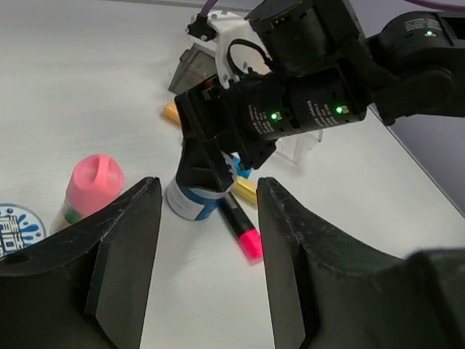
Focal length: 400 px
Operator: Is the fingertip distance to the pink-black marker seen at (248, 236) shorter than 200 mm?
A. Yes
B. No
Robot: B. No
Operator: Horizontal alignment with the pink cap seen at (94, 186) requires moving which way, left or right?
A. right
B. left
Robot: B. left
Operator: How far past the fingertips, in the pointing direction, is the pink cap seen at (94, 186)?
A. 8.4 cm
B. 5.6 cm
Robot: A. 8.4 cm
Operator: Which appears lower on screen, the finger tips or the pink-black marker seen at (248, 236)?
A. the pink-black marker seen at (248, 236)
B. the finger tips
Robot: A. the pink-black marker seen at (248, 236)
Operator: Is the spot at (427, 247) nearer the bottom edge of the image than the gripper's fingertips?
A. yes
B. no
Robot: A. yes
